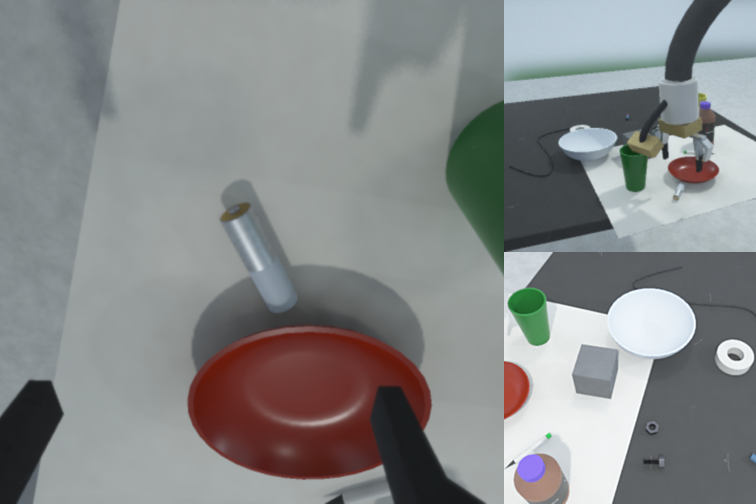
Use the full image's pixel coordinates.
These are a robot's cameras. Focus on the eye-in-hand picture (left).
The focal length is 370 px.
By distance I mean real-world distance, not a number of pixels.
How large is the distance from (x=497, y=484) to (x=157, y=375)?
241 millimetres

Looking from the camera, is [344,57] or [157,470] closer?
[344,57]

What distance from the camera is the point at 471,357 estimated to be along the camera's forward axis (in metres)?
0.191

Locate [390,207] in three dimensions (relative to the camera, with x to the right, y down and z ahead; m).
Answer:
(0.056, -0.018, 0.150)

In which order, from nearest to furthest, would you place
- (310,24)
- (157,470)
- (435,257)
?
(310,24)
(435,257)
(157,470)

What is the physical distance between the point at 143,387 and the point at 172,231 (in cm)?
11.0

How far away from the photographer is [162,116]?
0.451 feet

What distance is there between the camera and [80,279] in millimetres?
180

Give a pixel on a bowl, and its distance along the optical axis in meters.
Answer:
(300, 400), 0.211 meters

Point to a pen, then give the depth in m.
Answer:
(362,493), 0.256 m

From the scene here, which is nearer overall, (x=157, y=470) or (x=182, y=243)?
(x=182, y=243)

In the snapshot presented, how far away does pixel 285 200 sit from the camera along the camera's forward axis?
0.152 metres

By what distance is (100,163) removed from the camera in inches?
5.86

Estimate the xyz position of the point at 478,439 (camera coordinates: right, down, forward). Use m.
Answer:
(0.139, 0.115, 0.226)

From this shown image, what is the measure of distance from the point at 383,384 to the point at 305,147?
13.2 cm

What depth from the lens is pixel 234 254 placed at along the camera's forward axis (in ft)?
0.548

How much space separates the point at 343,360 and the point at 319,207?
0.284ft

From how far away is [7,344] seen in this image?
49.30 inches

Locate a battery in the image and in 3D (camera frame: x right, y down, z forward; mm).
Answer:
(259,256), at (3, 2, 150)

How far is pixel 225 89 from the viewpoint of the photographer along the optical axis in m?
0.131
